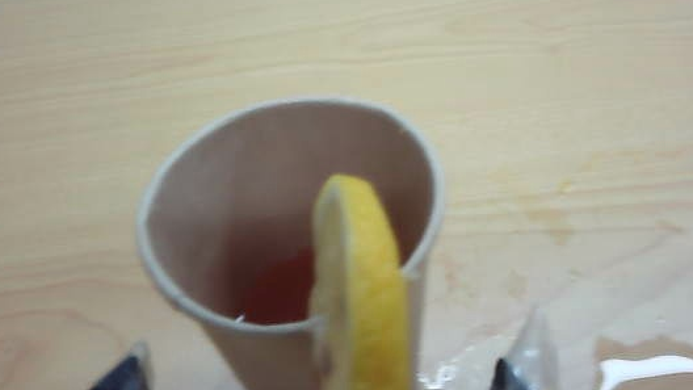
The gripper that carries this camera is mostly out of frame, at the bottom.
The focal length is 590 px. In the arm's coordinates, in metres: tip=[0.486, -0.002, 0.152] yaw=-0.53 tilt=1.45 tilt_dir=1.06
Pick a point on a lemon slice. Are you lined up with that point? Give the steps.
Lemon slice: at (361, 318)
Going straight down, the gripper lands at: (314, 383)
Gap right in the image ≈ 0.010 m
Gap up in the image ≈ 0.000 m
Image right, in the arm's axes = (cos(yaw), sin(yaw)) = (cos(-0.53), sin(-0.53)) = (0.863, -0.506)
Image up, in the arm's axes = (-sin(yaw), cos(yaw)) = (0.506, 0.863)
Move = gap right · image right + gap up · image up = 0.010 · (0.863, -0.506) + 0.000 · (0.506, 0.863) = (0.009, -0.005) m
New position = tip + move = (0.486, -0.002) + (0.009, -0.005) = (0.495, -0.007) m
Distance to move = √(0.009² + (-0.005)²) = 0.010 m
Lined up (within 0.02 m)? 0.010 < 0.02, so yes
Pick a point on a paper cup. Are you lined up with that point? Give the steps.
Paper cup: at (223, 221)
Going straight down, the gripper lands at: (314, 383)
Gap right in the image ≈ -0.038 m
Gap up in the image ≈ 0.071 m
Image right, in the arm's axes = (cos(yaw), sin(yaw)) = (cos(-0.53), sin(-0.53)) = (0.863, -0.506)
Image up, in the arm's axes = (-sin(yaw), cos(yaw)) = (0.506, 0.863)
Move = gap right · image right + gap up · image up = -0.038 · (0.863, -0.506) + 0.071 · (0.506, 0.863) = (0.003, 0.081) m
New position = tip + move = (0.486, -0.002) + (0.003, 0.081) = (0.489, 0.079) m
Distance to move = √(0.003² + 0.081²) = 0.081 m
Lined up (within 0.02 m)? 0.081 ≥ 0.02, so no
